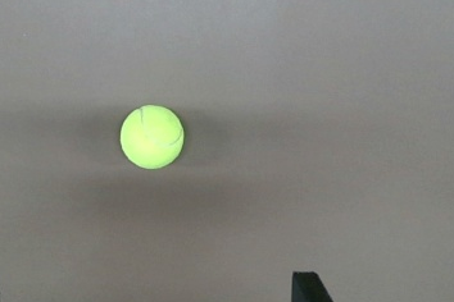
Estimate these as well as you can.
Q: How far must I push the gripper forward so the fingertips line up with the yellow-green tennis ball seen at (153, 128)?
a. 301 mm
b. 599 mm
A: a
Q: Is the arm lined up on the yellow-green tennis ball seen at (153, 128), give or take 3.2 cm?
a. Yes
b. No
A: a
